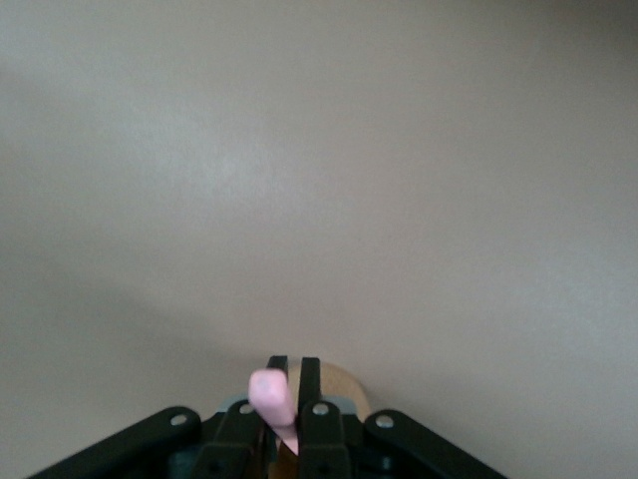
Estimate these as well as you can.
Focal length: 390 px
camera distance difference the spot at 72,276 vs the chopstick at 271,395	7.6 in
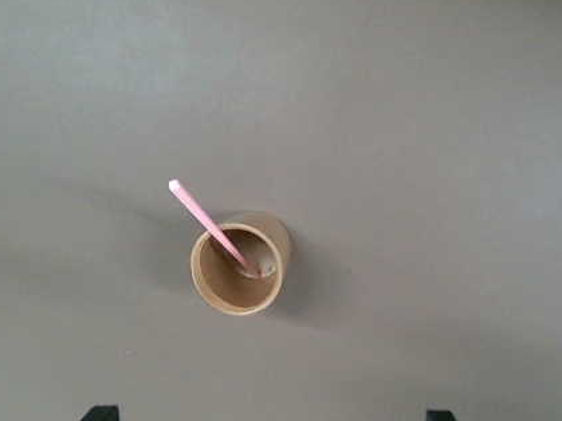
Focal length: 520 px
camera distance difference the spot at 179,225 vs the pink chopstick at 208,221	6.2 in
